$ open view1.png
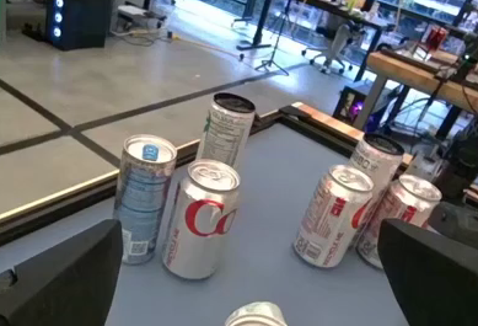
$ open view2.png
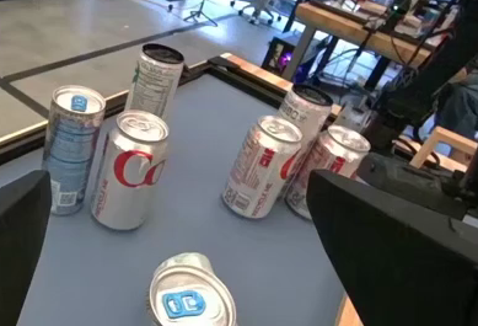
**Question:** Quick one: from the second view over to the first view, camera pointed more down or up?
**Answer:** Up.

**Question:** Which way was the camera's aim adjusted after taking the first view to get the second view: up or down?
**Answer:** Down.

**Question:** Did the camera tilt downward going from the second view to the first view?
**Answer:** No.

